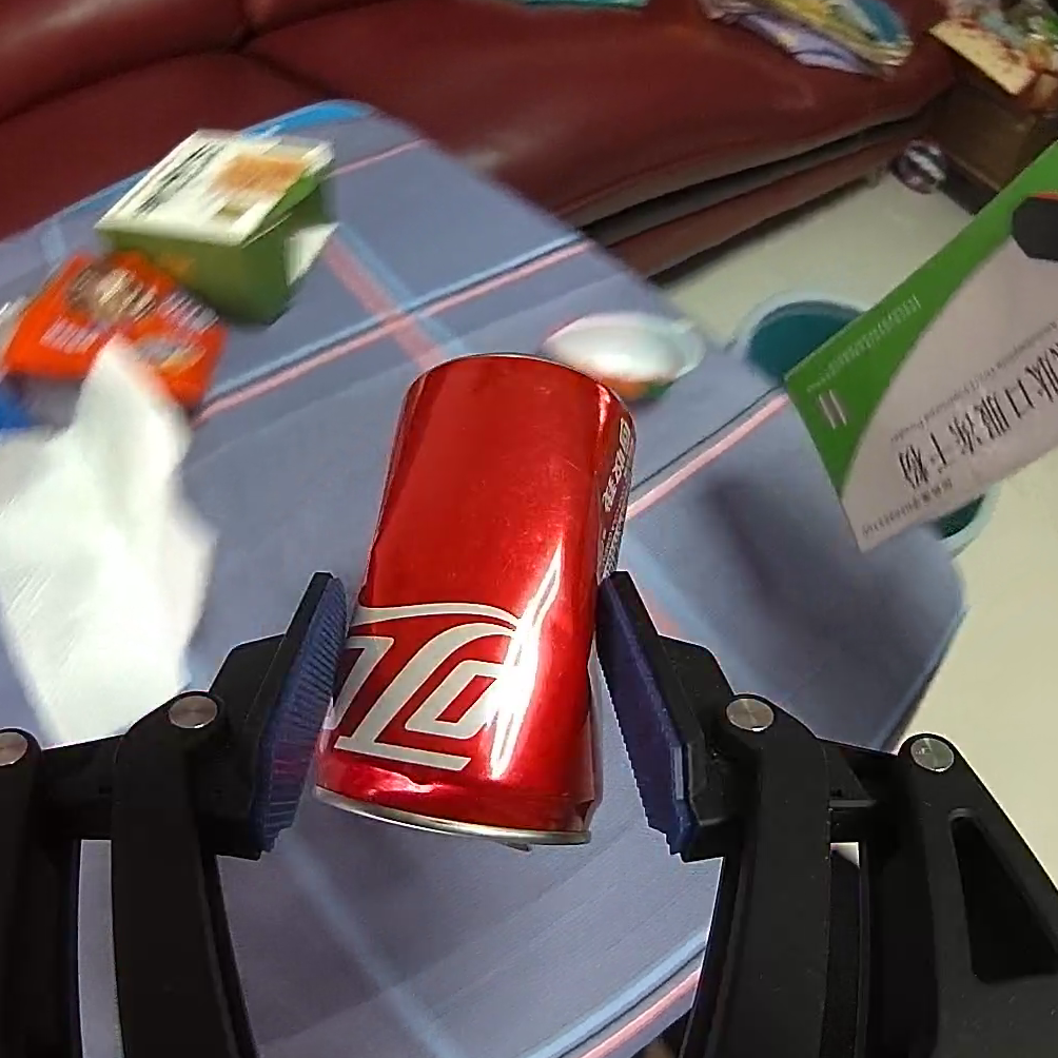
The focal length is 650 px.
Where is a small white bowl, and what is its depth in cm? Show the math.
Location: (627, 352)
Edge pixels: (581, 317), (682, 376)
Apparent size = sqrt((682 - 581)**2 + (376 - 317)**2) = 117 px
Actual size ~ 5.8 cm
Depth = focal length * actual size / apparent size = 650 * 5.8 / 117 = 32.2 cm
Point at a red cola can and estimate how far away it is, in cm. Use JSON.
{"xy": [495, 589], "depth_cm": 10.4}
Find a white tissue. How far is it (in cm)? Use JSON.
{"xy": [84, 526], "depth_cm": 23.0}
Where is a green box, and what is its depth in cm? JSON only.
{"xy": [221, 210], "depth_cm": 29.2}
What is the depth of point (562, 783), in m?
0.093
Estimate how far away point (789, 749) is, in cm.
6.7
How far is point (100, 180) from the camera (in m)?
0.533
